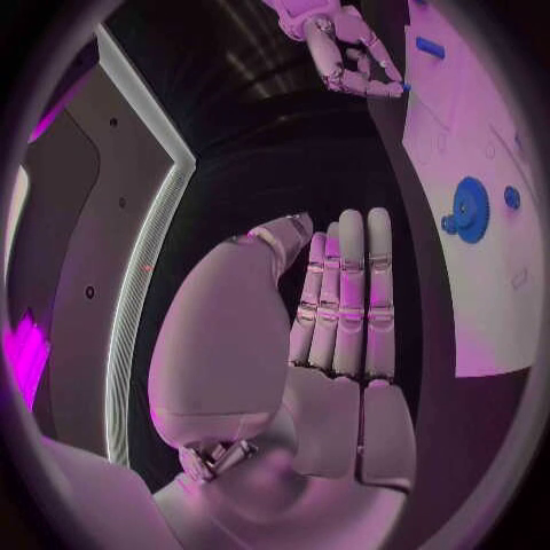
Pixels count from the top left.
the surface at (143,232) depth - 102.8 cm
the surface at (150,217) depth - 105.5 cm
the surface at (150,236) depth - 108.1 cm
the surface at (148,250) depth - 108.0 cm
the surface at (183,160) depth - 118.0 cm
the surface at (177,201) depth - 121.7 cm
